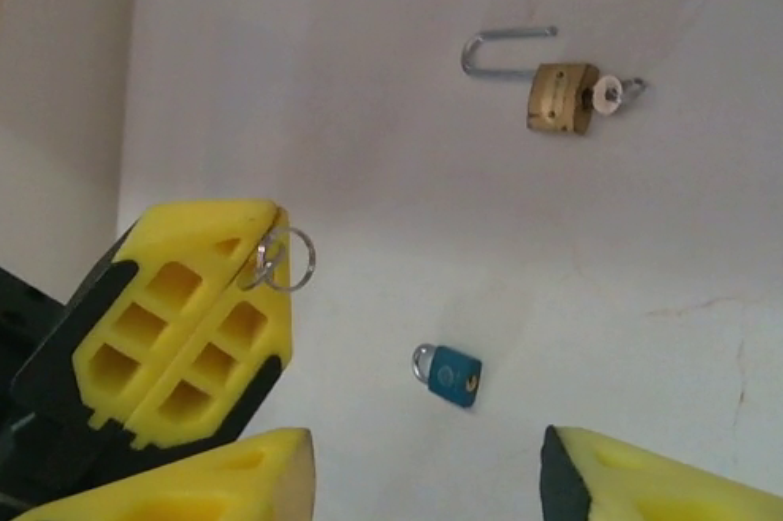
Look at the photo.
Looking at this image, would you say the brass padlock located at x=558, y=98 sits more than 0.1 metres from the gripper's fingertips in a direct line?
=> Yes
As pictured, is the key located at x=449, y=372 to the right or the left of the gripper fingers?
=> Right
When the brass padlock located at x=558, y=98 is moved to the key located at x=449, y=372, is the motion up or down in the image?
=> Down
